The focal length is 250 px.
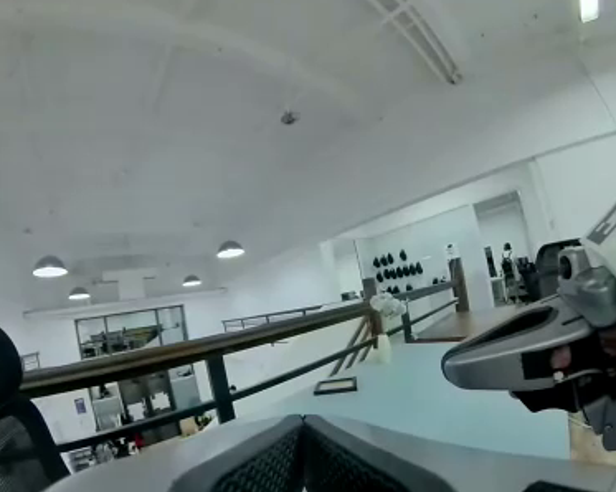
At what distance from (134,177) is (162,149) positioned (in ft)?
2.43

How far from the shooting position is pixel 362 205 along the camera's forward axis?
375.9cm

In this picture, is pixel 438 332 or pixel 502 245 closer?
pixel 438 332

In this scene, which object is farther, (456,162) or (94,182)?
(94,182)

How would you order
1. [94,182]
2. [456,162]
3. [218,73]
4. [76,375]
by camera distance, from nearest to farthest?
[76,375] < [218,73] < [456,162] < [94,182]

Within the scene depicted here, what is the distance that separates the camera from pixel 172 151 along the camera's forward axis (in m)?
3.32

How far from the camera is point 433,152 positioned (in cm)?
302.5

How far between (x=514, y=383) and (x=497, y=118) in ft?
11.53

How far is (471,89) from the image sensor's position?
2625 millimetres

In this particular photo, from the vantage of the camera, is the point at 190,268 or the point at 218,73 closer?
the point at 218,73

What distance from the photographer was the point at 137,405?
4.55 metres

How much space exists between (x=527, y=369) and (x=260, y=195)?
196.57 inches

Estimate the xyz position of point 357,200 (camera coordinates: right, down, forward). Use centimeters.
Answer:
(75.4, -70.6, 381.4)

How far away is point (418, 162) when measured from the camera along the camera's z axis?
3160 mm

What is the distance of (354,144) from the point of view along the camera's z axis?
3827 mm

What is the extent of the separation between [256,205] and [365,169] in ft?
7.76

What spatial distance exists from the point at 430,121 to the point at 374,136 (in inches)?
33.09

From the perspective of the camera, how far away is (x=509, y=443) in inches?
11.14

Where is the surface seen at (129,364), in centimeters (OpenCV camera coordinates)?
(-51.6, 32.0, 56.4)

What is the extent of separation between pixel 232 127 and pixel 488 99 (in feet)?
10.65

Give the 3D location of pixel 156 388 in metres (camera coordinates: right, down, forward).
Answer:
(-3.974, 3.562, 5.113)

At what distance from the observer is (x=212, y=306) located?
5.73m

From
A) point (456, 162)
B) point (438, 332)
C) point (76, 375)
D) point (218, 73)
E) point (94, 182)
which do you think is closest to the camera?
point (76, 375)
